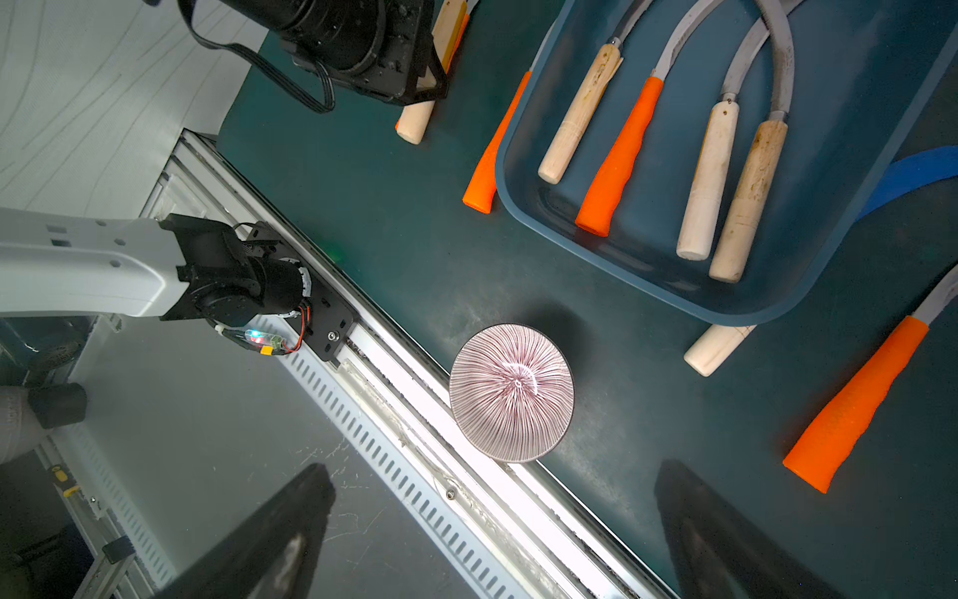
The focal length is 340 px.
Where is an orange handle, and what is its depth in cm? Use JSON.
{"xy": [603, 196], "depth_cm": 30.7}
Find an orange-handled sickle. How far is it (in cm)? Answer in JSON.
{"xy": [480, 192], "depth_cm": 34.9}
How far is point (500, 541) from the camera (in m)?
0.345
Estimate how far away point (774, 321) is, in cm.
28.8
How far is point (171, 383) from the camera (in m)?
0.498
